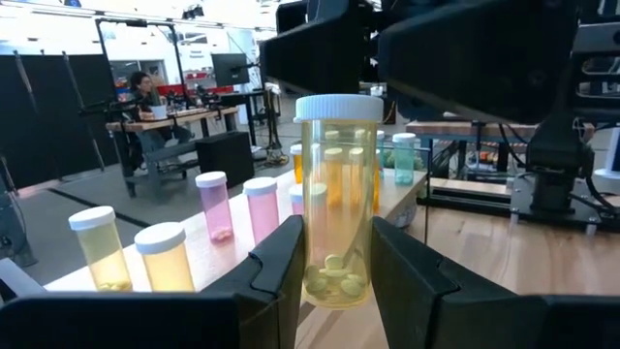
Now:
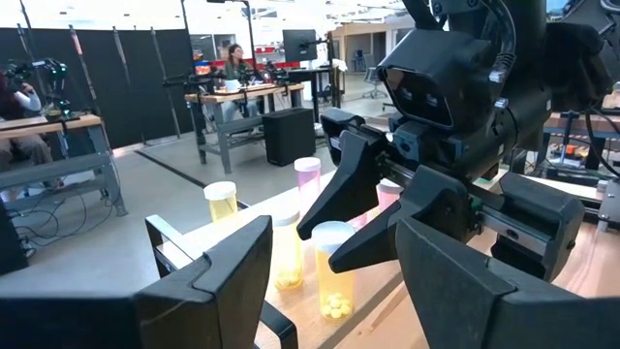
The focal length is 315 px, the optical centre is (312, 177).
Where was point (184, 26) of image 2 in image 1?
[102, 51]
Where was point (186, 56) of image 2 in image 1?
[106, 83]
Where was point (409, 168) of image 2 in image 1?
hidden
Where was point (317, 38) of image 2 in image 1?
[248, 62]
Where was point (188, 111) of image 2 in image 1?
[111, 141]
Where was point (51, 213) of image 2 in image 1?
out of view
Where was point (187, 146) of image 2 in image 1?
[112, 179]
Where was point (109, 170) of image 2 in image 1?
[10, 213]
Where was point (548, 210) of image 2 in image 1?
moved
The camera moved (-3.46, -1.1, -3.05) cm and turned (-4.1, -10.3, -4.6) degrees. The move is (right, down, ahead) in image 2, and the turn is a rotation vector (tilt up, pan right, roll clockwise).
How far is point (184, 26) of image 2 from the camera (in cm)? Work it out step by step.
Same point in image 1: (102, 51)
Lens distortion: small
Without the rotation = (102, 51) rotated by (4.1, 10.3, 4.6) degrees = (181, 24)
Shift in x = 181 - 184 = -3 px, too small to triangulate
Depth by eye ~ 432.7 cm
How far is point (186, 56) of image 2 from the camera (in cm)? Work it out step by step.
Same point in image 1: (106, 83)
Lens distortion: small
Without the rotation = (106, 83) rotated by (4.1, 10.3, 4.6) degrees = (183, 55)
Shift in x = 183 - 186 = -3 px, too small to triangulate
Depth by eye ~ 436.1 cm
